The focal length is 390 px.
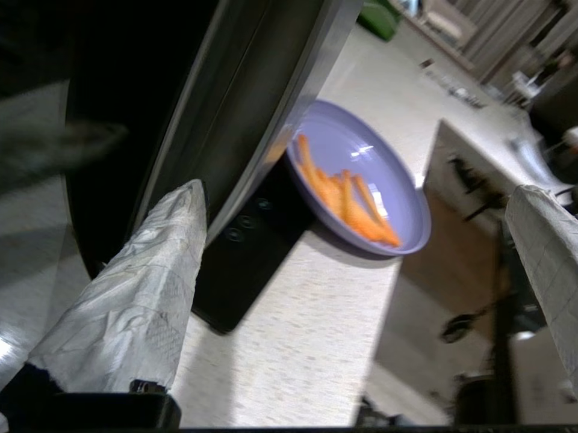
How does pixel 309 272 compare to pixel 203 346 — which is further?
pixel 309 272

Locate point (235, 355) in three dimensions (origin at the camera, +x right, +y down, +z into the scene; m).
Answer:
(-0.033, 0.086, 0.242)

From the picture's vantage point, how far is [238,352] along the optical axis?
0.805 feet

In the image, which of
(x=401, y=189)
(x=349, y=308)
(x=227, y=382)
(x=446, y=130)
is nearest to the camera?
(x=227, y=382)

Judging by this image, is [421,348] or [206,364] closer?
[206,364]

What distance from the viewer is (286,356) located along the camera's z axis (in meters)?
0.26

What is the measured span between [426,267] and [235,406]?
1.70m

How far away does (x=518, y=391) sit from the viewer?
437mm

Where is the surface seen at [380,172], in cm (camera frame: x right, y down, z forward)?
(11.0, -5.3, 46.3)

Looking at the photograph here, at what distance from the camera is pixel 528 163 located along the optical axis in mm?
867

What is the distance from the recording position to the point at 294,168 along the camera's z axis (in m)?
0.34

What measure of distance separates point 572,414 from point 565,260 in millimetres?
393

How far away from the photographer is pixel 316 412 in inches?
9.61

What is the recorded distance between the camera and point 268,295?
283 millimetres

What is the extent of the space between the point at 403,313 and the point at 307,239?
1327 mm

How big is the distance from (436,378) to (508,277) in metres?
1.01

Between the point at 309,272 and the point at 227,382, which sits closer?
the point at 227,382

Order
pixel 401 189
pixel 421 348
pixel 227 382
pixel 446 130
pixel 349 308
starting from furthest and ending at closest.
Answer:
pixel 421 348 → pixel 446 130 → pixel 401 189 → pixel 349 308 → pixel 227 382

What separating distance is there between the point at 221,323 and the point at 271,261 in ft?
0.22

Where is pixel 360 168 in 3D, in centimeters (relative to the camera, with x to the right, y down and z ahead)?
(8.3, -5.6, 44.7)

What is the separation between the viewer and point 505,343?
50.0 centimetres

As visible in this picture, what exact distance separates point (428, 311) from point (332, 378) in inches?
58.59

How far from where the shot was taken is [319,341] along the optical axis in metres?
0.28
